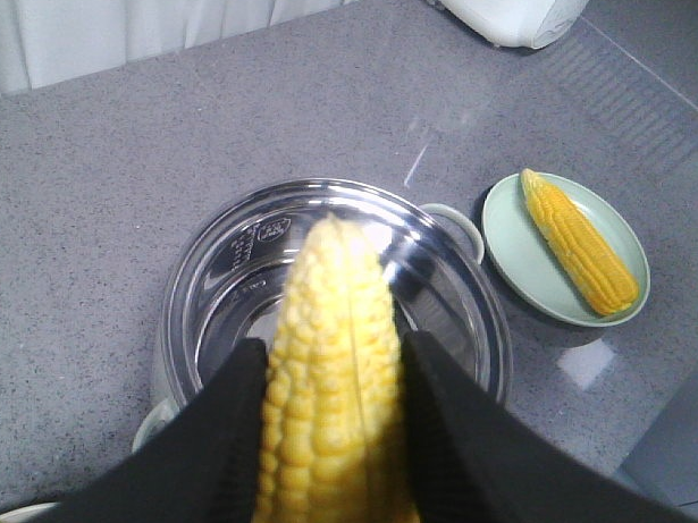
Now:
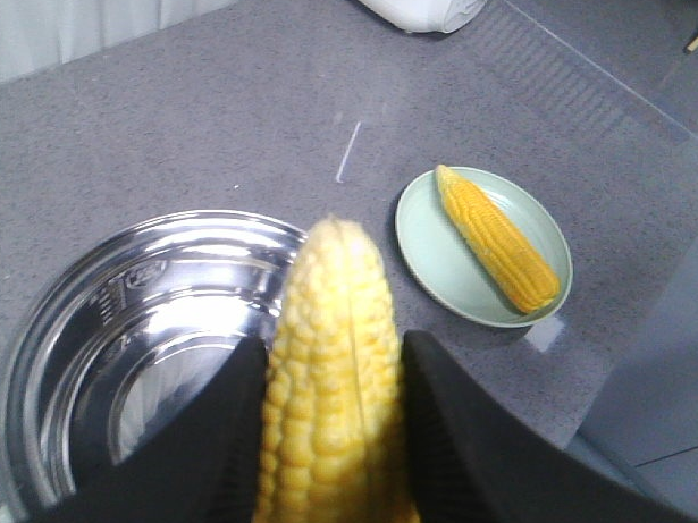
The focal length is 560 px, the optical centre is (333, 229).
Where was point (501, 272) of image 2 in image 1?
[581, 274]
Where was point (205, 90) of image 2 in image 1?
[309, 82]
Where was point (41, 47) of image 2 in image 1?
[172, 31]
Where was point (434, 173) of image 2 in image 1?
[519, 176]
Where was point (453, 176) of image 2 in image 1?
[539, 180]
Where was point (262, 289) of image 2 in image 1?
hidden
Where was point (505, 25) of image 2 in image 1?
[588, 47]
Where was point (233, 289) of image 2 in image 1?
hidden
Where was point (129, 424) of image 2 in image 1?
hidden
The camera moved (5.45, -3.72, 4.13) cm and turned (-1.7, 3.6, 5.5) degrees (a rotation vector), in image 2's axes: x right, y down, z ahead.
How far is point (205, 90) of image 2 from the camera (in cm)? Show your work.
Same point in image 1: (309, 82)
Lens distortion: small
With the camera's turn undone = (309, 82) rotated by (1.7, -3.6, -5.5) degrees = (258, 68)
Shift in x = 258 - 205 = 53 px
Pixels from centre = 258 - 333 = -75 px
Depth = (focal length * move right - pixels from centre * move ahead) / shift = (560 * 5.45 - (-75) * 4.13) / 53 = (3052 - (-309.75)) / 53 = 3361.75 / 53 = 63.4 cm
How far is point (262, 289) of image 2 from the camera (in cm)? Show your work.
Same point in image 1: hidden, so can't triangulate
Depth ≈ 41.8 cm
